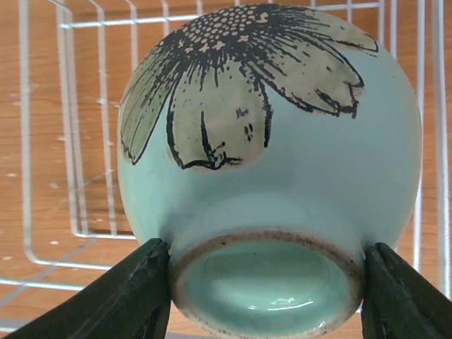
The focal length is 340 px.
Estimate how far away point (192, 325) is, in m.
0.307
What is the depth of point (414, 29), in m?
0.268
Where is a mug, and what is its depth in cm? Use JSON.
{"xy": [270, 157], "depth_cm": 8.3}
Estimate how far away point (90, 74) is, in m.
0.317
